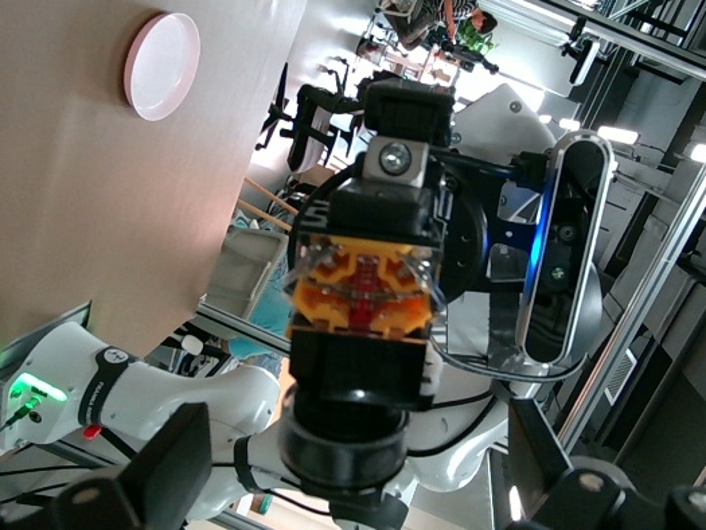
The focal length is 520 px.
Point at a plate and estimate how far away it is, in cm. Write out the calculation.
Location: (163, 59)
Edge pixels: (146, 119), (176, 14)
Size in the image = sqrt((176 - 146)^2 + (119 - 14)^2) = 109 px
Real size: about 17.5 cm
Depth = focal length * real size / size in the image = 520 * 17.5 / 109 = 83.5 cm
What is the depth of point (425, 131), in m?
0.156
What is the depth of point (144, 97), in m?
0.826
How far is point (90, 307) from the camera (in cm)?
93.3
